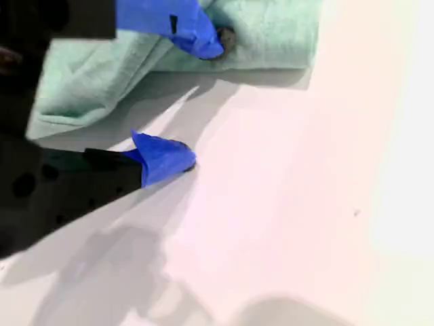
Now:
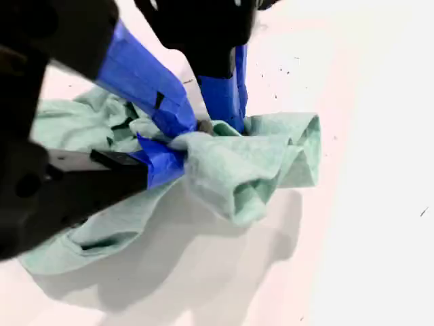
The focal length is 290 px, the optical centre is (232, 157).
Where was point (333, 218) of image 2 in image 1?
[394, 134]
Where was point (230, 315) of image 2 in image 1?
[243, 264]
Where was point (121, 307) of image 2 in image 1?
[117, 252]
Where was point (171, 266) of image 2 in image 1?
[170, 207]
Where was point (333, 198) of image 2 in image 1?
[396, 104]
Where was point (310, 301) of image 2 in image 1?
[353, 250]
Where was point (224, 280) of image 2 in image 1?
[234, 223]
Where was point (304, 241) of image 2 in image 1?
[345, 169]
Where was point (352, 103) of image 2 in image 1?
out of view
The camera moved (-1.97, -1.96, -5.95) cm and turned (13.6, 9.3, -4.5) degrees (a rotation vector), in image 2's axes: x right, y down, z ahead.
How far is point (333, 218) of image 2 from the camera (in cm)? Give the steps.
In image 1: (394, 134)
Lens distortion: too large to triangulate
Depth ≈ 20.0 cm
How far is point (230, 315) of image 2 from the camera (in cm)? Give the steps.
In image 1: (243, 264)
Lens distortion: too large to triangulate
Depth ≈ 17.6 cm
